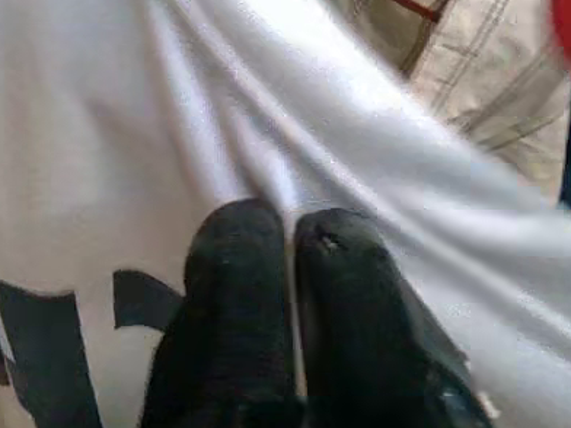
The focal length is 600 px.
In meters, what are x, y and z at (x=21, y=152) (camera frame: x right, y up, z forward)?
(-0.060, 0.014, 0.132)

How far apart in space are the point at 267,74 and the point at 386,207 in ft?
0.10

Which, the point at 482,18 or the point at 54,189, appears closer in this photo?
the point at 54,189

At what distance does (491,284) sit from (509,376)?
0.049 ft

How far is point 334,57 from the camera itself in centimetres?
10.3

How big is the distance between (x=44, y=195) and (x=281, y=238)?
7.6 cm

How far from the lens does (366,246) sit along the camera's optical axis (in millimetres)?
81

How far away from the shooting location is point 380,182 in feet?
0.34

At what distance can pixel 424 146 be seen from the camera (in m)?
0.10

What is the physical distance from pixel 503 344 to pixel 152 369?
62 millimetres

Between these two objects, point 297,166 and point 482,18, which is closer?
point 297,166

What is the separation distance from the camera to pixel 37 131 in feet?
0.41

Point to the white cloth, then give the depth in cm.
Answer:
(32, 128), 12.7 cm

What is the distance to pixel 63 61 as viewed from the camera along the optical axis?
115mm

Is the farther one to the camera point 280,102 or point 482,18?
point 482,18

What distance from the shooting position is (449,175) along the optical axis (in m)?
0.10

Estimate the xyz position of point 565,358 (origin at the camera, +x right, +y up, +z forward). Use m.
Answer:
(0.046, -0.024, 0.103)

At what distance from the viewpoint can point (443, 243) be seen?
0.340 ft
